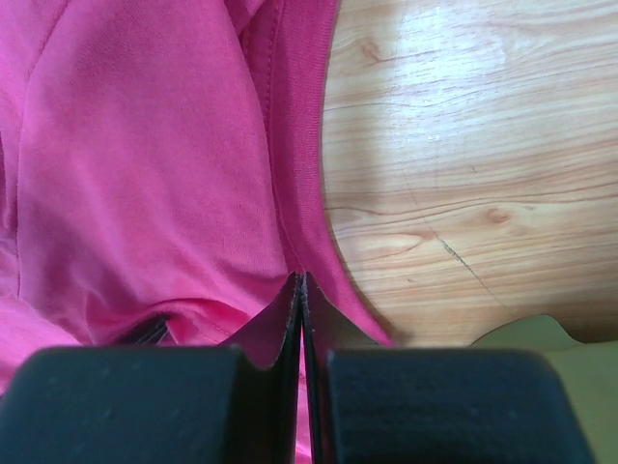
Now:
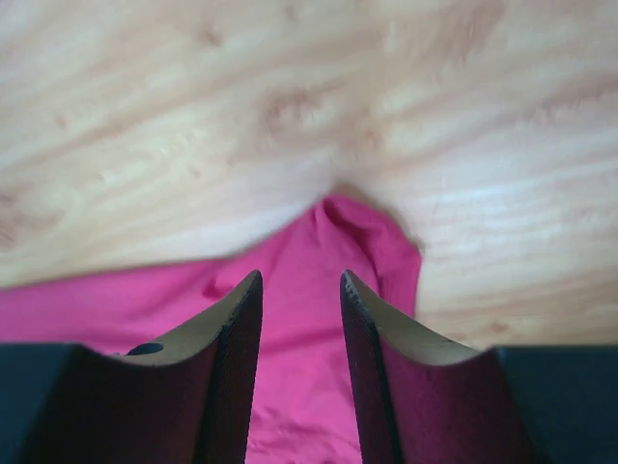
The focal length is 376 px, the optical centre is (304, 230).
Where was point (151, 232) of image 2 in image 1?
out of view
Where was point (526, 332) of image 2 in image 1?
[537, 224]
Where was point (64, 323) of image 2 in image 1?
out of view
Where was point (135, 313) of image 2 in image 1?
out of view
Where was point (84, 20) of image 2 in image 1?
out of view
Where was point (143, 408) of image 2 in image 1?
on the gripper
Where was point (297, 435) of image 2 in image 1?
hidden
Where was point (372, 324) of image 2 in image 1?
on the gripper
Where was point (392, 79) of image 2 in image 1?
out of view
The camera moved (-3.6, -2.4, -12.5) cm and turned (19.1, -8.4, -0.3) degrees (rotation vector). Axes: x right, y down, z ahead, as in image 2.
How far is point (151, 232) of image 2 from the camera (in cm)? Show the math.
In image 1: out of view, so can't triangulate
Depth by eye ≈ 30.9 cm
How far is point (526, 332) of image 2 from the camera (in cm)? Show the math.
In image 1: (537, 224)
Lens distortion: small
Without the rotation = (537, 224) rotated by (-19.1, 8.4, 0.3) degrees = (638, 362)
Disparity in x = 638 - 526 = 112 px
Pixels from centre = 638 - 304 = 334 px
Depth = (focal length · move right - pixels from centre · move ahead) / disparity = (376 · (-3.6) - 334 · (-12.5)) / 112 = (-1353.6 - (-4175)) / 112 = 2821.4 / 112 = 25.2 cm
